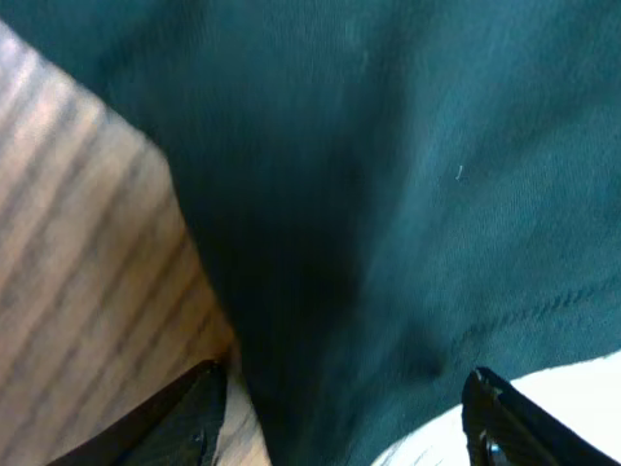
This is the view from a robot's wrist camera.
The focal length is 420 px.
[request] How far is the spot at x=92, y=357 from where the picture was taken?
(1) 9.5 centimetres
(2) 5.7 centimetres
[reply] (1)
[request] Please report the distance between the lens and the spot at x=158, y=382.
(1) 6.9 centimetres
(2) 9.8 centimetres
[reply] (2)
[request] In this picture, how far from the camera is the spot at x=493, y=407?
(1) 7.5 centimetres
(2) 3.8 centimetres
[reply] (1)
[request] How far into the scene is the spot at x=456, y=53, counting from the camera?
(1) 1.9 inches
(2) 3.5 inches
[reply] (2)
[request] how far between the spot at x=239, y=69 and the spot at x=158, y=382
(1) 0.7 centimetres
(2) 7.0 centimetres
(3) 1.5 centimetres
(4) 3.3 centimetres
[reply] (2)
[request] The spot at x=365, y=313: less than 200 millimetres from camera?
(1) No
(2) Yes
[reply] (2)
